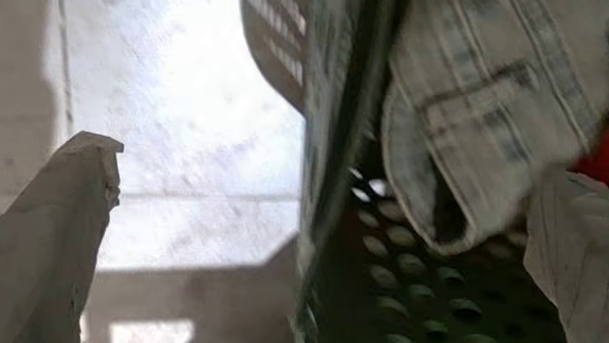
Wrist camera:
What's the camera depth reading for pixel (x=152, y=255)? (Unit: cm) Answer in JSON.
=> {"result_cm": 55.4}
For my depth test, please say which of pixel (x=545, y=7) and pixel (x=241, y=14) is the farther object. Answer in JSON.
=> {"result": "pixel (x=241, y=14)"}
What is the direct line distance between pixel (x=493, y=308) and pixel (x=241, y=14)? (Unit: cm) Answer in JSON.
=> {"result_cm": 27.2}
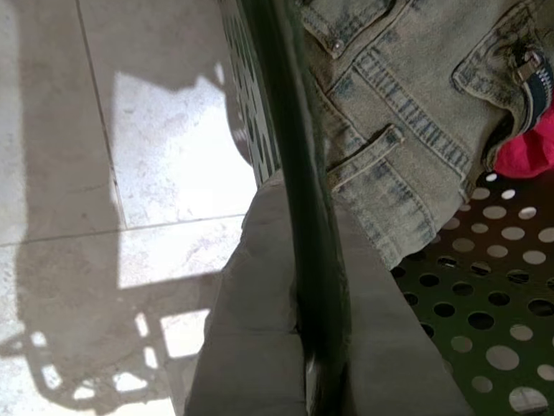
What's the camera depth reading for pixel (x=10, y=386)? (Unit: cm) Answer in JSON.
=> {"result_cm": 65.0}
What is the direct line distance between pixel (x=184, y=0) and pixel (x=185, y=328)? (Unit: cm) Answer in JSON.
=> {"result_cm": 42.3}
